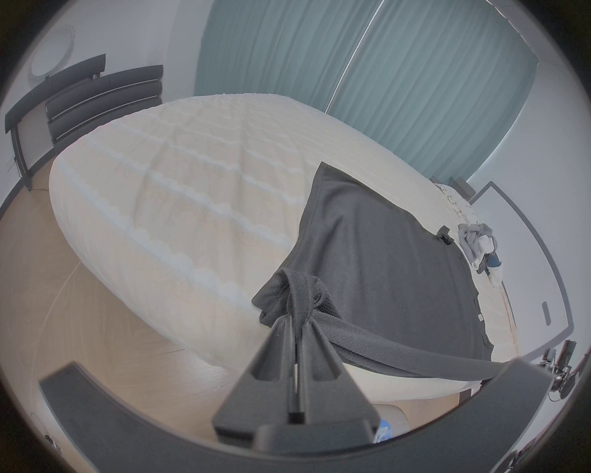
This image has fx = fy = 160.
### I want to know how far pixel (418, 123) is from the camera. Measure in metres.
1.035 m

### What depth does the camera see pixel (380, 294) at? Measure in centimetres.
17.1 cm

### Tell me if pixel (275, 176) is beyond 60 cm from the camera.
no

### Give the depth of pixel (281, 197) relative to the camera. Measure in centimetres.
22.1 cm

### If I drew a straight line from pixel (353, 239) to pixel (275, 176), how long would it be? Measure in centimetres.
15.3 cm

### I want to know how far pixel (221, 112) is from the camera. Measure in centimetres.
35.4 cm

